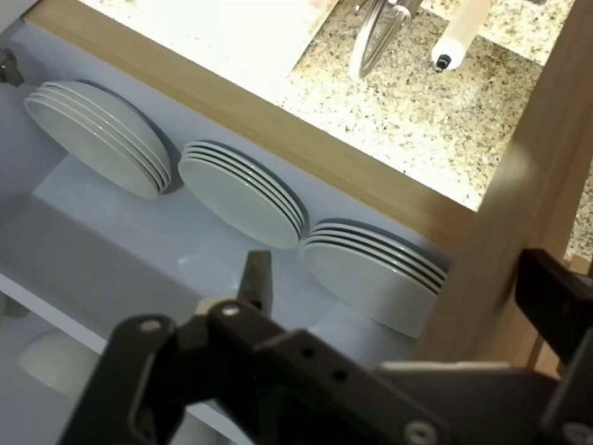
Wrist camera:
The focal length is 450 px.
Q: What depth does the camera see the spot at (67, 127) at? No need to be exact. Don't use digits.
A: six hundred eighty millimetres
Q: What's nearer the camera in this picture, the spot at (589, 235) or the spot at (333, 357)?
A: the spot at (333, 357)
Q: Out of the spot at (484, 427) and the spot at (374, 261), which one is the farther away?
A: the spot at (374, 261)
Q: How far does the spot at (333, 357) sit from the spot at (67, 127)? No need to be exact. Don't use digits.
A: seven hundred three millimetres
